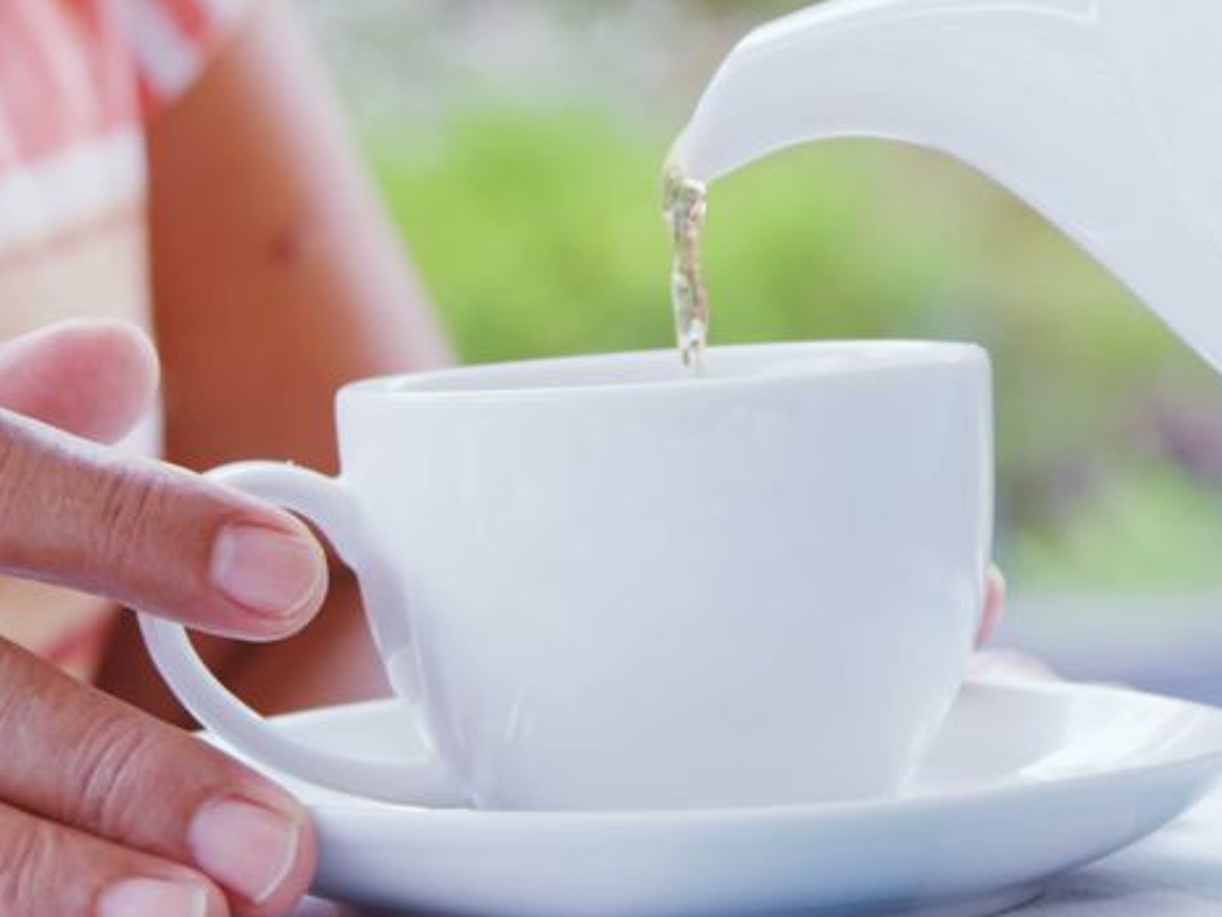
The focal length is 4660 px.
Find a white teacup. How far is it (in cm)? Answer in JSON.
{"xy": [649, 575], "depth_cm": 62.3}
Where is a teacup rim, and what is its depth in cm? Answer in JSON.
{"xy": [670, 380], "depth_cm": 64.0}
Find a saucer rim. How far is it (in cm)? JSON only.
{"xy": [991, 791], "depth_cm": 60.3}
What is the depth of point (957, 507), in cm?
64.4
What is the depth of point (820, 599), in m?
0.628
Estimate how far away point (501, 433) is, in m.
0.624
